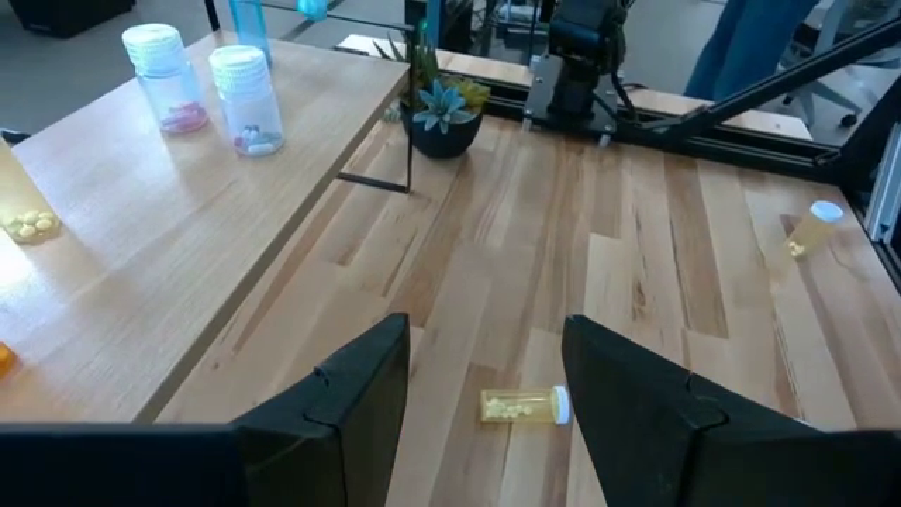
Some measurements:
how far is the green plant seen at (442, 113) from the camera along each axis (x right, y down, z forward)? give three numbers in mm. (-12, -160, 505)
